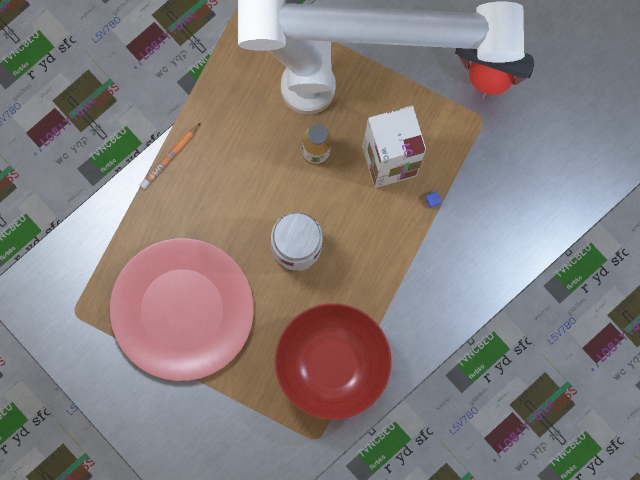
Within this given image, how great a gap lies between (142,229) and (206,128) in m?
0.194

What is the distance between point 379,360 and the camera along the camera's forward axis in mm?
3400

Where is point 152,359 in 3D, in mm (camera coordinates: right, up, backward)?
(-264, -189, -3411)

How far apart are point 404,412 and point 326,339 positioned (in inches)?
26.94

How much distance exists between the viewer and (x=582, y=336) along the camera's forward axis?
4.105m

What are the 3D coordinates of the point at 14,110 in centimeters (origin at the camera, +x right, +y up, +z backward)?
(-58.7, 24.9, -415.2)

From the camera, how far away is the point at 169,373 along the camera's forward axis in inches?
134.12

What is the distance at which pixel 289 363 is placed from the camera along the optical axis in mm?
3404

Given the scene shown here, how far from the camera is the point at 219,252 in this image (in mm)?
3438

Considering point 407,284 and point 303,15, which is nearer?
point 303,15

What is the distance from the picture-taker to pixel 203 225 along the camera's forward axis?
3.459 m

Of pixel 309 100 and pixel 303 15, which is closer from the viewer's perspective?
pixel 303 15

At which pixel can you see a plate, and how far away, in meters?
[181,309], 3.432 meters

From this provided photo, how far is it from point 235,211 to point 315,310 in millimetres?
216

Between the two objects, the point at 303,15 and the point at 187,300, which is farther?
the point at 187,300

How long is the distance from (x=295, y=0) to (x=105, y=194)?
2.898ft

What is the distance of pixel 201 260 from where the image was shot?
3439 millimetres

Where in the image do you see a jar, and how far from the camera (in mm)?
(296, 241), 3346 mm

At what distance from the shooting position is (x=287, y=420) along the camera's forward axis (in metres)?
3.412
